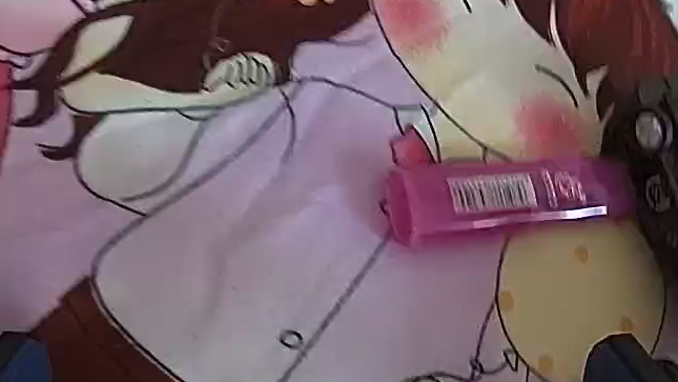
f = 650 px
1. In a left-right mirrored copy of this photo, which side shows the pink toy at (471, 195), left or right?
Left
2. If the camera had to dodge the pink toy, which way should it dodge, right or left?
Left
